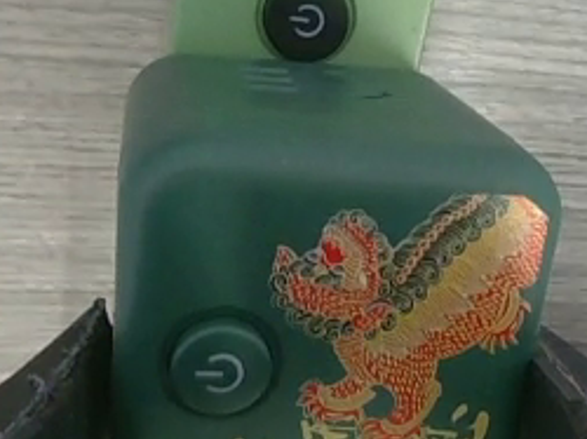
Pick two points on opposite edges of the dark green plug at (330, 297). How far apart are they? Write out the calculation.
True span ≈ 5.7 cm
Edge pixels: (115, 291), (540, 304)
Apparent span = √((540 − 115)² + (304 − 291)²) = 425 px
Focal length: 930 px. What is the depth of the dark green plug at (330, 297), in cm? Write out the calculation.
Depth = focal length × true span / apparent span = 930 × 5.7 / 425 = 12.5 cm
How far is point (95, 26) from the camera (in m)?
0.19
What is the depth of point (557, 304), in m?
0.23
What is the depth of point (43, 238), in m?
0.20
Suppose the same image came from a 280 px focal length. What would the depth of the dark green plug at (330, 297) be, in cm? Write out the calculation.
Depth = focal length × true span / apparent span = 280 × 5.7 / 425 = 3.8 cm
